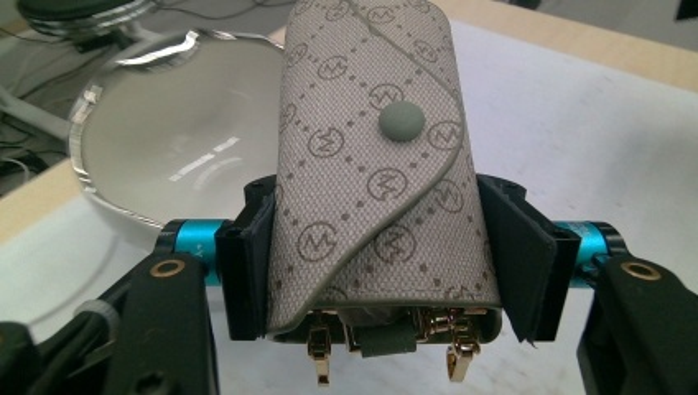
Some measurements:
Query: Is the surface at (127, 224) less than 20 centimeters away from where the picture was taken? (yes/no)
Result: yes
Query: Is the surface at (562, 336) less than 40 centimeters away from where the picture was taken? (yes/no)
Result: yes
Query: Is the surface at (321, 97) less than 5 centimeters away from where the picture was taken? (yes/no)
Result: no
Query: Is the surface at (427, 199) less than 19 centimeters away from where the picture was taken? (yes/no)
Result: yes
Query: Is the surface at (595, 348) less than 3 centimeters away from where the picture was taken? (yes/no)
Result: no
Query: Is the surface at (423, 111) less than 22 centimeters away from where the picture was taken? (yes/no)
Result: yes
